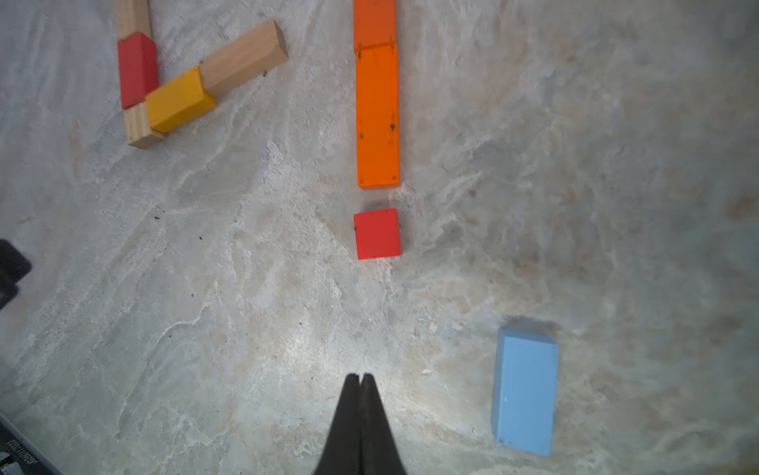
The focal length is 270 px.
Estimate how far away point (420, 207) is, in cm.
19.3
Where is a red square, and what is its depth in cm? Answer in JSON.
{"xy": [377, 234], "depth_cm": 18.6}
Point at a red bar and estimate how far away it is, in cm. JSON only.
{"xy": [138, 70], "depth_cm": 24.4}
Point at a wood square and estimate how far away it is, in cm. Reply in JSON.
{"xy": [142, 128], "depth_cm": 24.1}
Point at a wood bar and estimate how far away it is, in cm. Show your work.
Position in the image: (247, 56)
Endpoints: (202, 83), (283, 37)
Apparent span = √((283 − 202)² + (83 − 37)²) = 93 px
Real span ≈ 8.0 cm
Distance = focal length × real span ÷ apparent span = 270 × 8.0 ÷ 93 = 23.2 cm
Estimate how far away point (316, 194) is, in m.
0.213
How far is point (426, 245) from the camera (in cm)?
19.1
